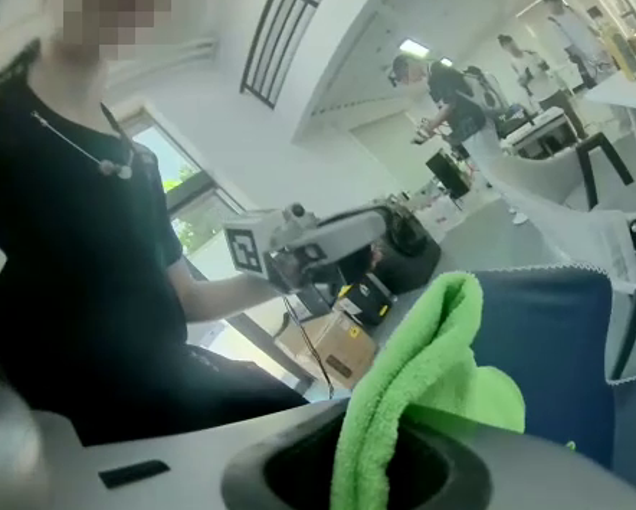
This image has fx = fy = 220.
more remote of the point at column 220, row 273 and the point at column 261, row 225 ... The point at column 220, row 273
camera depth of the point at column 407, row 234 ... 6 feet
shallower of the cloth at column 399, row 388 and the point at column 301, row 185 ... The cloth at column 399, row 388
